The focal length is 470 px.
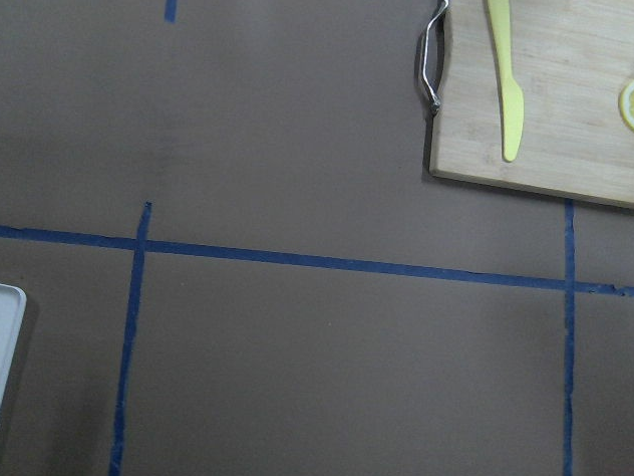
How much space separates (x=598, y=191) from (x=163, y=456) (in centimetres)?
46.3

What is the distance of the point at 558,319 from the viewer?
1.456ft

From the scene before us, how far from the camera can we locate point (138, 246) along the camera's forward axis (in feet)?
1.322

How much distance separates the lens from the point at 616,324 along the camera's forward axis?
0.451 metres

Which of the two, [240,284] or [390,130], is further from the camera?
[390,130]

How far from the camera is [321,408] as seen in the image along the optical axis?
0.406 m

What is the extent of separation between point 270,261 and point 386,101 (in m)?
0.189

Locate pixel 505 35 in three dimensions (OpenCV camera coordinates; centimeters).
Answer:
(18.2, -19.6, 45.2)

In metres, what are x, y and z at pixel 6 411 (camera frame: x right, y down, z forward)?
(-0.251, 0.140, 0.374)

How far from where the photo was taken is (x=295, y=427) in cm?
40.1

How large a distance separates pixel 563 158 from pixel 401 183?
15.9 cm

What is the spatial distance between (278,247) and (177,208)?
0.095m

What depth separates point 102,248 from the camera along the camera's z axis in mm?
399

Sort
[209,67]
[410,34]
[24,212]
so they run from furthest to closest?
[410,34] > [209,67] > [24,212]

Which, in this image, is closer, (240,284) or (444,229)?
(240,284)

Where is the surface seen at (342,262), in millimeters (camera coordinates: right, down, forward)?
(23, 22, 424)

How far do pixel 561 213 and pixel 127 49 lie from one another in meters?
0.437

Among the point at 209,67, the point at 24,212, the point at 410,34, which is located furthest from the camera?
the point at 410,34

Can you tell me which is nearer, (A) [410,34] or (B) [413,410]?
(B) [413,410]

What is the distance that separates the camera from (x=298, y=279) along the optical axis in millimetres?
417

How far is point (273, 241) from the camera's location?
0.419 m

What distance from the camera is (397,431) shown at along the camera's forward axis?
0.412 m

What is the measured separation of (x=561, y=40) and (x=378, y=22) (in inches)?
7.20
